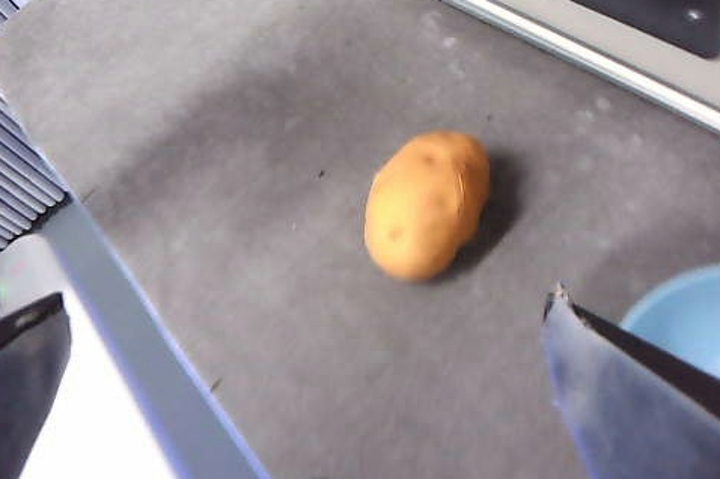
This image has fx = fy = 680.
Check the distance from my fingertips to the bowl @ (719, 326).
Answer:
26.7 cm
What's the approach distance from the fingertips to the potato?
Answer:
23.3 cm
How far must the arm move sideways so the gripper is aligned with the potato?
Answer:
6.7 cm right
